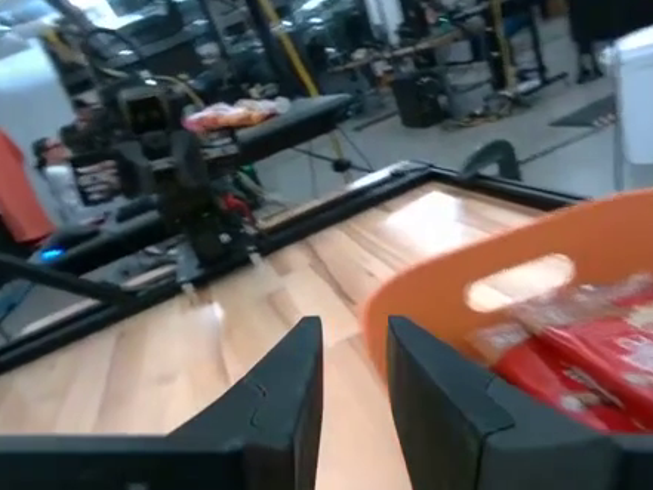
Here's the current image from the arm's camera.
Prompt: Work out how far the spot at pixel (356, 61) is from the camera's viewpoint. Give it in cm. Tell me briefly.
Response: Estimated at 460.4cm.

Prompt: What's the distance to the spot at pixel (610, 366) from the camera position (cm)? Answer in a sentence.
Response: I'd estimate 17.4cm.

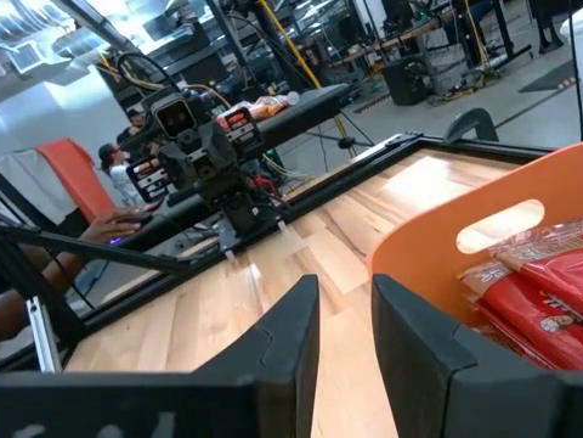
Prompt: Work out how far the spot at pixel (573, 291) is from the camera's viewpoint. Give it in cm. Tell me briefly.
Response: Estimated at 16.2cm.

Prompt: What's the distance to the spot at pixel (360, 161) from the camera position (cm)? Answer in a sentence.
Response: I'd estimate 79.6cm.

